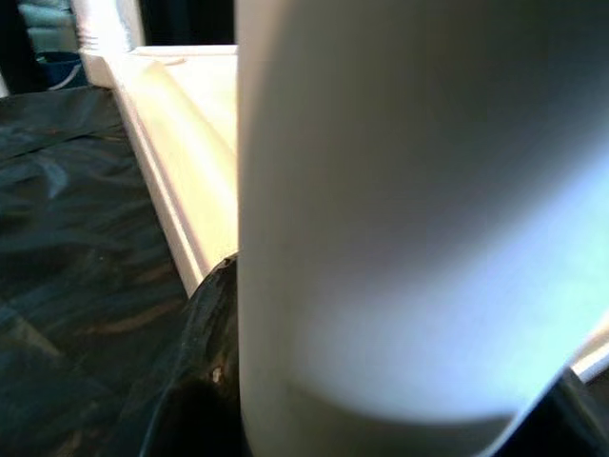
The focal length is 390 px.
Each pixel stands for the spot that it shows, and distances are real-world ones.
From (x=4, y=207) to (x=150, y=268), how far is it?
0.104 metres

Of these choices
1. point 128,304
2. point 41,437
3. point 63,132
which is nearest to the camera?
point 41,437

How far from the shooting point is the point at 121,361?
151mm

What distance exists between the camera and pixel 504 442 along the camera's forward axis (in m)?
0.064

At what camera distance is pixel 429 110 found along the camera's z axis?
4.7cm

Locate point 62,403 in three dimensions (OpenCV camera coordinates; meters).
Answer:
(-0.086, 0.064, 0.135)

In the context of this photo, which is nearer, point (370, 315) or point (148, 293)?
point (370, 315)

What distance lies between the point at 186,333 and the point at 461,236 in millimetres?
44

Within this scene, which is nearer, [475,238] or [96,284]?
[475,238]

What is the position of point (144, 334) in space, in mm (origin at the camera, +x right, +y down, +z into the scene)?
(-68, 47, 162)

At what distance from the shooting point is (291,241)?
6.1 cm

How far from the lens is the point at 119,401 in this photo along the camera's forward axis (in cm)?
13.8

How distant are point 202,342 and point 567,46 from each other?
62mm

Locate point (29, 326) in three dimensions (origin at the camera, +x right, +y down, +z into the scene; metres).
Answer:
(-0.114, 0.043, 0.158)

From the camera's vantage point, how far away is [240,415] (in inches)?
2.49

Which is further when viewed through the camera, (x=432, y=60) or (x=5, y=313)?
(x=5, y=313)

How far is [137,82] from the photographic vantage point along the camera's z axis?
34.3 centimetres

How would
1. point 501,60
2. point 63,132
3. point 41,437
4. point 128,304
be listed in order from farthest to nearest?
point 63,132
point 128,304
point 41,437
point 501,60

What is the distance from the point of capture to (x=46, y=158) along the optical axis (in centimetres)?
27.4

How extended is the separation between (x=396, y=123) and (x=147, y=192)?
0.229 m

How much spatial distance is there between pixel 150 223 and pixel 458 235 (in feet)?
0.667

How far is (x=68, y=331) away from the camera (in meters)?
0.159

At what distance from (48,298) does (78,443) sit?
0.237 feet
